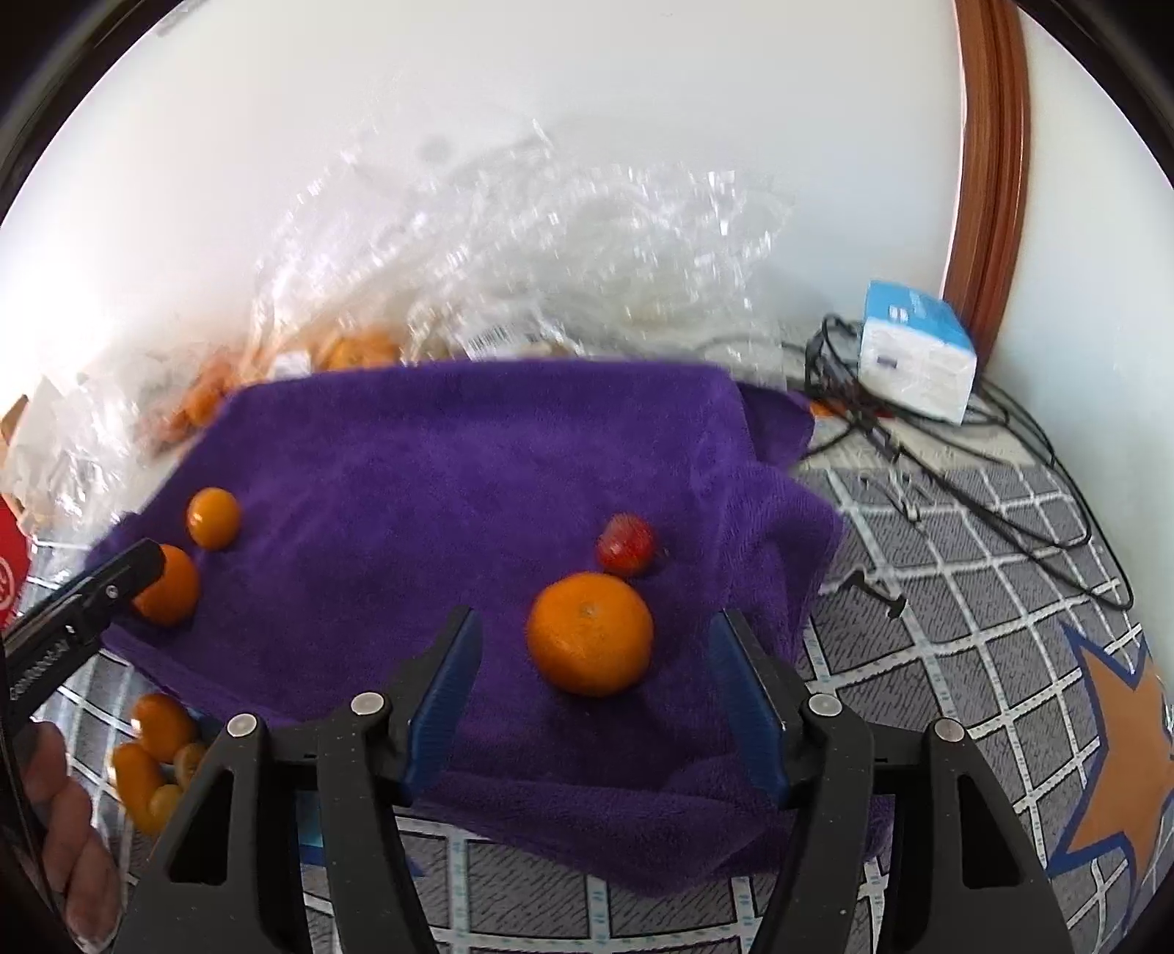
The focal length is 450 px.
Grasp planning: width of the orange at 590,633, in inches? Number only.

1.6

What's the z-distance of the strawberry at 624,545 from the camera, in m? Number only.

0.162

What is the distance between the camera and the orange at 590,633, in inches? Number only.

5.0

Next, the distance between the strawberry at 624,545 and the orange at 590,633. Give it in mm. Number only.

43

